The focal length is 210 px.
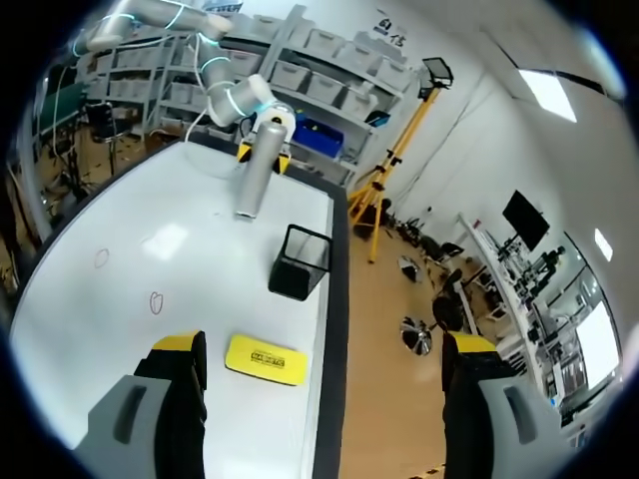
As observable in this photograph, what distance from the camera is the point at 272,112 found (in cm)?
36.5

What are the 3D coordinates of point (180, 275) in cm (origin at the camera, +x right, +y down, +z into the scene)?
(-23.6, 5.2, 28.3)

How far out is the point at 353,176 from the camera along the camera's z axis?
6.922 feet

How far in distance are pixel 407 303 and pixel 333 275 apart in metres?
1.546

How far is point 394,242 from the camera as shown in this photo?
2.382 meters

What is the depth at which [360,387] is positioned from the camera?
1.027 m

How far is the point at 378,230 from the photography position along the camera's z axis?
2.434m

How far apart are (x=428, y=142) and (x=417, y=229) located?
120.7 centimetres

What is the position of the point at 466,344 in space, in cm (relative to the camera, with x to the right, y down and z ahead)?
(6.2, 4.4, 6.9)

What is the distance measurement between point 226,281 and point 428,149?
2584 mm

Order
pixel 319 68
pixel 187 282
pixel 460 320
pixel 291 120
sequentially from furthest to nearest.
pixel 319 68
pixel 460 320
pixel 291 120
pixel 187 282

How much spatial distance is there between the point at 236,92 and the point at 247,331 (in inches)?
21.33

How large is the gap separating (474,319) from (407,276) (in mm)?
1260

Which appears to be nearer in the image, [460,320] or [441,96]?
[460,320]

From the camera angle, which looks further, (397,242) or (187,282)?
(397,242)

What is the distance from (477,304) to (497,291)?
686 mm

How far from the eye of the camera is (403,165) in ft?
7.480

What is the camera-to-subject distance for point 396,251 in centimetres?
227.0

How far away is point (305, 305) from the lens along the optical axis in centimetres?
36.1

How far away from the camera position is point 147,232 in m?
0.294

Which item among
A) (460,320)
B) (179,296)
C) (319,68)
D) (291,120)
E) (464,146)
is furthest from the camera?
(464,146)

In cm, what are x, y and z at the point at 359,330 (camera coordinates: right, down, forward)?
(24.0, 58.7, 133.3)

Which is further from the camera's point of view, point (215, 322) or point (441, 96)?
point (441, 96)
